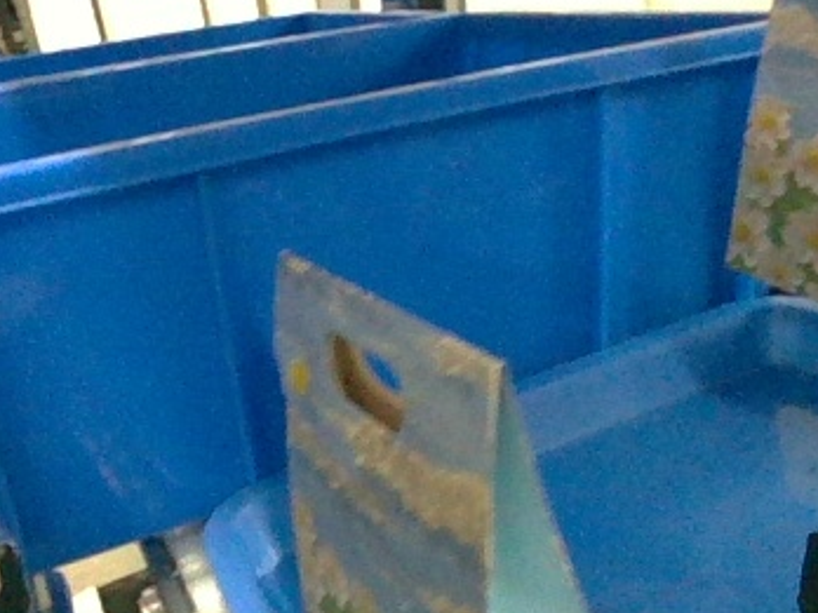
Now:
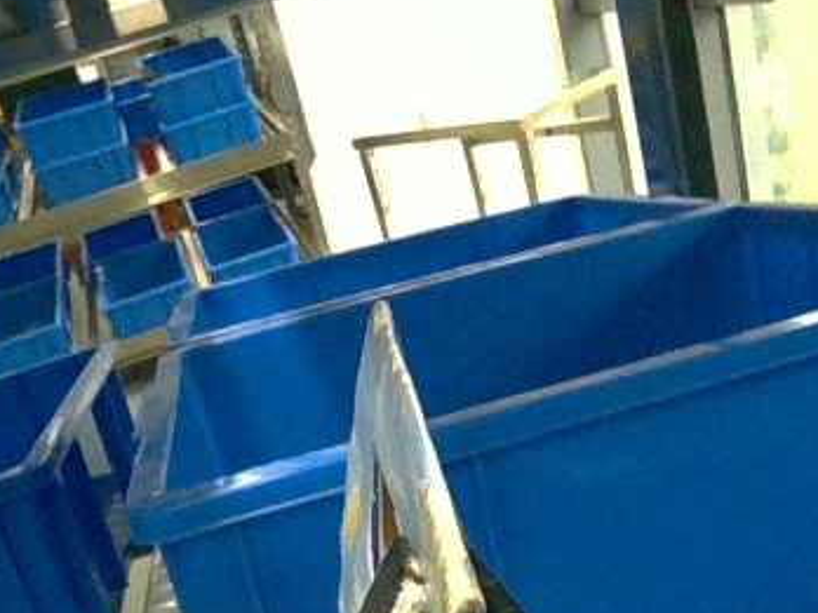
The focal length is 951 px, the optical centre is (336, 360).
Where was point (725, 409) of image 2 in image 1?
[444, 148]
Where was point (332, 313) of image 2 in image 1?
[47, 85]
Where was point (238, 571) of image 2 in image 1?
out of view
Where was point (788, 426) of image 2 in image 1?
[500, 171]
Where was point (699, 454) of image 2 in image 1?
[418, 192]
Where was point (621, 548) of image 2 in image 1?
hidden
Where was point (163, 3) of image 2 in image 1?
out of view
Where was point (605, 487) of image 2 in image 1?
[327, 218]
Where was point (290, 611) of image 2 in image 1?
out of view
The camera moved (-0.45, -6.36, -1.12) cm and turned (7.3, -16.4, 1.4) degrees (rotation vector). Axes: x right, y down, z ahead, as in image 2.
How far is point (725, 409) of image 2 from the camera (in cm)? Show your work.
Match in image 1: (444, 148)
Lens distortion: small
With the camera's turn undone = (444, 148) rotated by (-7.3, 16.4, -1.4) degrees = (728, 256)
Shift in y = 256 − 409 = -153 px
Pixels from centre = 256 − 360 = -104 px
Depth = (focal length × move down − pixels from centre × move ahead) ÷ shift = (951 × (-6.36) − (-104) × (-1.12)) ÷ (-153) = (-6048.36 − 116.48) ÷ (-153) = -6164.84 ÷ (-153) = 40.3 cm
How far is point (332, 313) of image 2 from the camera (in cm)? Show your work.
Match in image 1: (47, 85)
Lens distortion: small
With the camera's turn undone = (47, 85) rotated by (-7.3, 16.4, -1.4) degrees = (327, 225)
Shift in y = 225 − 313 = -88 px
Pixels from centre = 225 − 360 = -135 px
Depth = (focal length × move down − pixels from centre × move ahead) ÷ shift = (951 × (-6.36) − (-135) × (-1.12)) ÷ (-88) = (-6048.36 − 151.2) ÷ (-88) = -6199.56 ÷ (-88) = 70.4 cm
